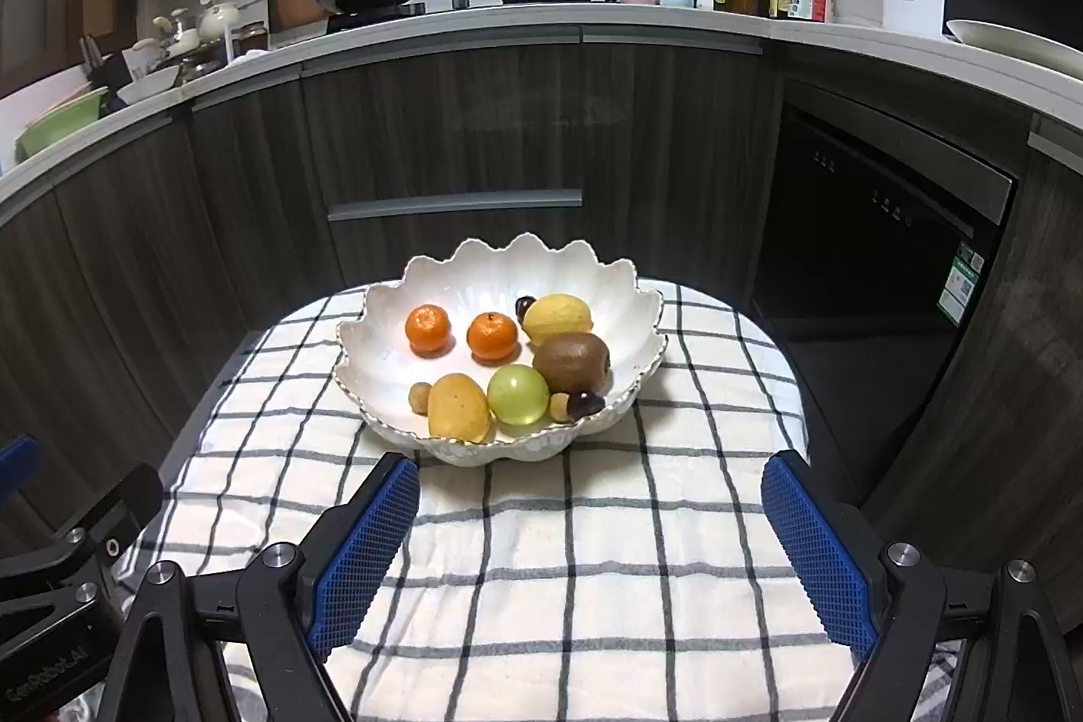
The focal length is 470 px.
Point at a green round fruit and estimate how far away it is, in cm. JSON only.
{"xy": [515, 389], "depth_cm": 34.9}
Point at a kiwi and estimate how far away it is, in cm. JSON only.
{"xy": [575, 361], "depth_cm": 37.1}
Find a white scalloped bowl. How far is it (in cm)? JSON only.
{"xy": [482, 278], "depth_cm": 50.1}
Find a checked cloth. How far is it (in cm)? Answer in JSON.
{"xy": [601, 614], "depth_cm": 25.3}
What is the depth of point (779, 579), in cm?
26.3
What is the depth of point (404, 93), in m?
0.816
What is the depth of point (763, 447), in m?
0.359
